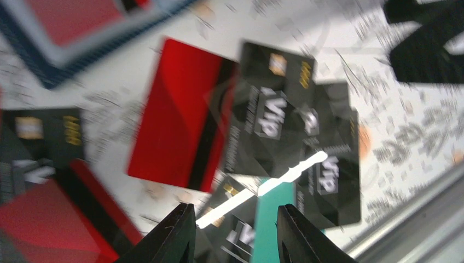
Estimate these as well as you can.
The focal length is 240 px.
What's the actual width across the red credit card at <183, 131> (centimeters)?
5.0 cm
Give the depth of the red credit card at <183, 131> relative to the camera. Use centimeters.
14.5 cm
I'd like the real length of the red credit card at <183, 131>, please. Use centimeters.
8.5 cm
